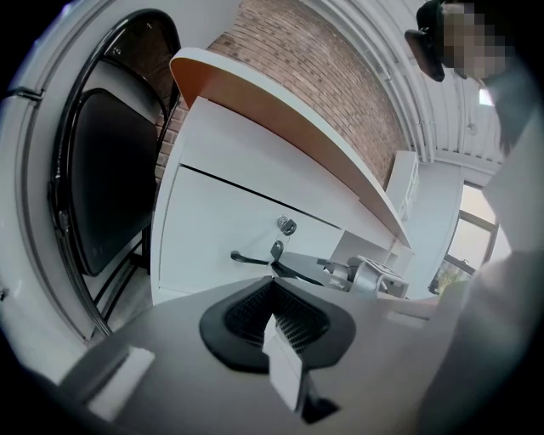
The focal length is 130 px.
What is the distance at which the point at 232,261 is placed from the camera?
0.179m

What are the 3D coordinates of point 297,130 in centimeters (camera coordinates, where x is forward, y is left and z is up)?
(12.0, -2.6, 9.2)

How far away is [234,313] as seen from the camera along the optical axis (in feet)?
0.200

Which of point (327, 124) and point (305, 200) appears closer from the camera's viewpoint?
point (327, 124)

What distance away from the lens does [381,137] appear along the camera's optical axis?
42.06 inches

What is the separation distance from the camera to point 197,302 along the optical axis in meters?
0.061

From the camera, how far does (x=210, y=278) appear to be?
6.84 inches

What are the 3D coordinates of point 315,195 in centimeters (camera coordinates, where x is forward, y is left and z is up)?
(19.8, -7.0, 3.3)

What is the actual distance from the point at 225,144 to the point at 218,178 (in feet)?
0.134

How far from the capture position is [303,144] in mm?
145

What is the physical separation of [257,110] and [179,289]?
26.1cm

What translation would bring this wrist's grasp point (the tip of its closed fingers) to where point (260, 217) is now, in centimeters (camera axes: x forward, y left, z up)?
(6.5, 2.4, 5.2)

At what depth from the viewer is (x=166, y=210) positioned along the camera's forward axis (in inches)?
4.93

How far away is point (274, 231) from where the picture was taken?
0.625ft

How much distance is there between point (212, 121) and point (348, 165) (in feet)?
0.552

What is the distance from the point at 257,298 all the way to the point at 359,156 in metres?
1.380

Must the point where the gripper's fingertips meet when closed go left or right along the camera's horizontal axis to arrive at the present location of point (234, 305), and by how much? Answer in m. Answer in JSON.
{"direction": "left", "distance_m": 0.030}

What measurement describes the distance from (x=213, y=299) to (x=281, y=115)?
0.158 m

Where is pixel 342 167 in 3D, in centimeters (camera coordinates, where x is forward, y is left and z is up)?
(15.8, -9.8, 6.7)

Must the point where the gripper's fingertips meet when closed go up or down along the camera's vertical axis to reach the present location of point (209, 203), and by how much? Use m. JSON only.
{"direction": "up", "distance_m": 0.069}

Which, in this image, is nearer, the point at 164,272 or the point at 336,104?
the point at 164,272

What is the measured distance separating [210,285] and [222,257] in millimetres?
57

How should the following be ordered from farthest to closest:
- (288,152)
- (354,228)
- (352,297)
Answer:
(354,228) → (288,152) → (352,297)

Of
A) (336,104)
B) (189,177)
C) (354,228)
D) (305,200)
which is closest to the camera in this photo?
(189,177)

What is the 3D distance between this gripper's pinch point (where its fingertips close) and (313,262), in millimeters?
73

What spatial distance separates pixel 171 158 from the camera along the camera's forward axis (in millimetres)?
112

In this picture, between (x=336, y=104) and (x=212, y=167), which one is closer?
(x=212, y=167)
